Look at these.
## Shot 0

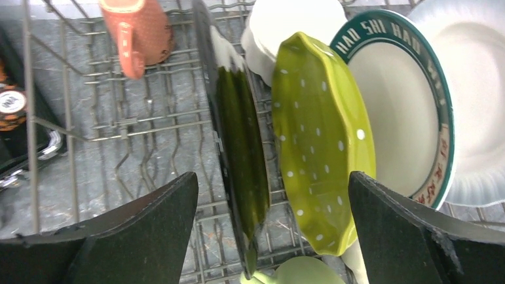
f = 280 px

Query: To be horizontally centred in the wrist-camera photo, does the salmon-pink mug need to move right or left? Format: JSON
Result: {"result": "right"}
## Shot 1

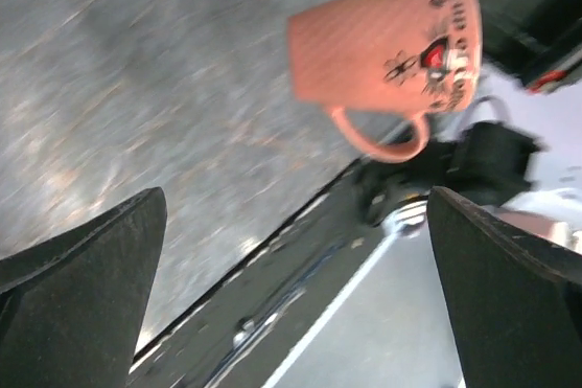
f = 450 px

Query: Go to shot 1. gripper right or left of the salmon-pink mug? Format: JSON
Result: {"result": "left"}
